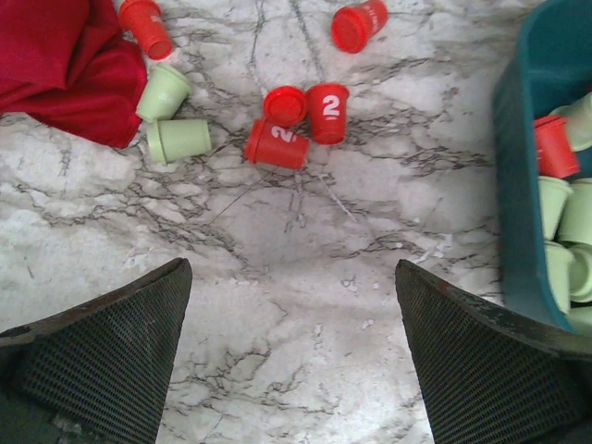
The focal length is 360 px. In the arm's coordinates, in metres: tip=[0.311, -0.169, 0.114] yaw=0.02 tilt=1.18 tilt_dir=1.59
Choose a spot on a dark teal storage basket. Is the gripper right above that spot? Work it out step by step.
Dark teal storage basket: pixel (548, 74)
Going straight down, the gripper lands at: (289, 296)
Offset right in the picture ≈ 0.213 m
Offset up in the picture ≈ 0.176 m
Picture right, in the arm's axes = (cos(yaw), sin(yaw)) = (cos(0.02), sin(0.02)) = (1.000, 0.020)
Picture up, in the arm's axes = (-sin(yaw), cos(yaw)) = (-0.020, 1.000)
Move = offset right × picture right + offset up × picture up = 0.213 × (1.000, 0.020) + 0.176 × (-0.020, 1.000) = (0.209, 0.180) m
Goal = tip + move = (0.311, -0.169) + (0.209, 0.180) = (0.520, 0.011) m
Distance to move = √(0.209² + 0.180²) = 0.276 m
Lined up (within 0.02 m)? 0.276 ≥ 0.02, so no
